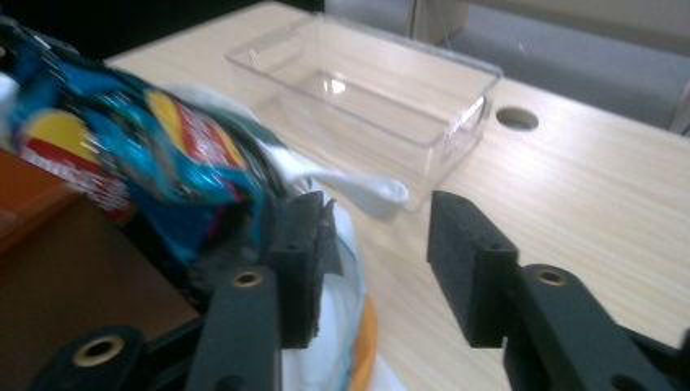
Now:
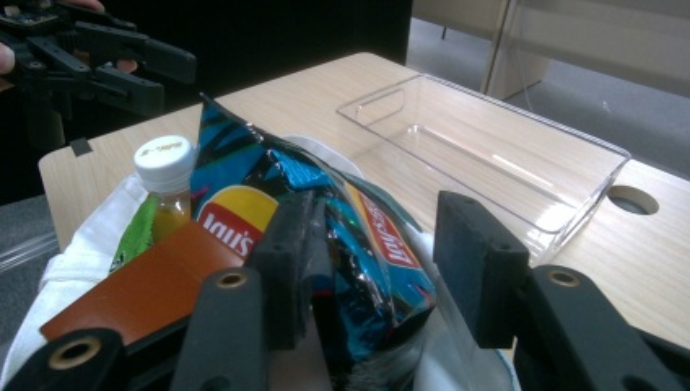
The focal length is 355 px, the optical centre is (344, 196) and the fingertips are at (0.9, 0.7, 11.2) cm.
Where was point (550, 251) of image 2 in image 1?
[438, 169]
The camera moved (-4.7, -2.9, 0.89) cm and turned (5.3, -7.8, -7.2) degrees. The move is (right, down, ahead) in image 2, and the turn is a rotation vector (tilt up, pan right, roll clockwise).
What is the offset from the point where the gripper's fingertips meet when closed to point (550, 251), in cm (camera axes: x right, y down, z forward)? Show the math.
Same point in image 1: (438, 169)
Lens distortion: small
With the camera's turn undone = (438, 169) rotated by (-5.3, 7.8, 7.2) degrees = (492, 217)
Parallax in x = 492 - 550 = -58 px
Pixels from centre = 492 - 344 = 148 px
Depth = (focal length · move right - pixels from centre · move ahead) / parallax = (355 · (-4.7) - 148 · 0.89) / (-58) = (-1668.5 - 131.72) / (-58) = -1800.22 / (-58) = 31.0 cm
Right of the camera = (x - centre x) · depth / focal length = (550 - 344) · 31.0 / 355 = 18.0 cm
Down from the camera = (y - centre y) · depth / focal length = (251 - 196) · 31.0 / 355 = 4.8 cm
Offset = (right, down, depth) - fingertips = (18.0, 4.8, 31.0) - (0.9, 0.7, 11.2) = (17.1, 4.1, 19.8) cm
Is that point where the fingertips would close? no
